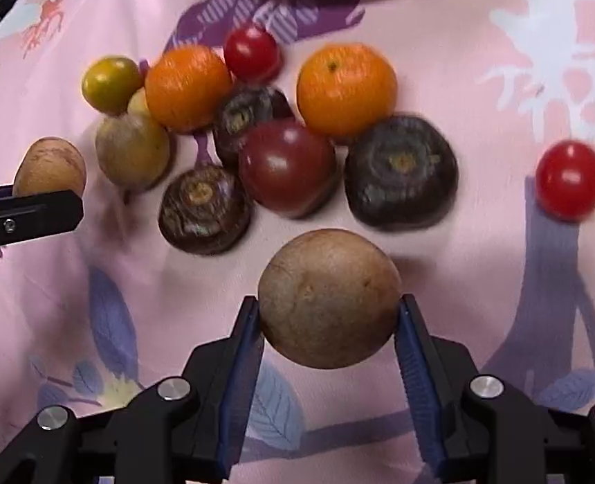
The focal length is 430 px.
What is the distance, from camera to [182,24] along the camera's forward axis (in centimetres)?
26.6

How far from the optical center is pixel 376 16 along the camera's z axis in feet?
0.686

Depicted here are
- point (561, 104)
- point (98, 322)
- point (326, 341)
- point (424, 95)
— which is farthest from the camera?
point (98, 322)

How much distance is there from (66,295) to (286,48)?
19.4 centimetres

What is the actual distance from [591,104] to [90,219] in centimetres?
27.7

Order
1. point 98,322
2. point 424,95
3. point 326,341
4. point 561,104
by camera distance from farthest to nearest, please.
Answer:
point 98,322, point 424,95, point 561,104, point 326,341

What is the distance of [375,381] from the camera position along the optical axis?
0.507ft

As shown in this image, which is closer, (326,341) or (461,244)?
(326,341)

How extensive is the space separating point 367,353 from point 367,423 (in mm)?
53

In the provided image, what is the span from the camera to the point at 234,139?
0.193m

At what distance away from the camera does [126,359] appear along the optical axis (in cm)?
19.8

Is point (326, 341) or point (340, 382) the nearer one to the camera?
point (326, 341)

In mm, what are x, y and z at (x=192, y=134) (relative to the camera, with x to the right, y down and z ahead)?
(-59, -58, 226)

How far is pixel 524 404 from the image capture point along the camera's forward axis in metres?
0.067

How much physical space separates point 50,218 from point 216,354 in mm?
113

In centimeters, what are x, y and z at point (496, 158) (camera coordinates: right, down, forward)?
(8.3, -3.4, 16.2)

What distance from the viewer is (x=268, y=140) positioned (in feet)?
0.538

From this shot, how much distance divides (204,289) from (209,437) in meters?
0.127

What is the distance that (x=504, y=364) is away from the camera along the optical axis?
0.139 meters

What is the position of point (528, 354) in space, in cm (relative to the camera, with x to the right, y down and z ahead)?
(8.4, 4.4, 13.6)

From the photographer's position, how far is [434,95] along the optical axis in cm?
18.2

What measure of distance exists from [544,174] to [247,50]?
0.513ft
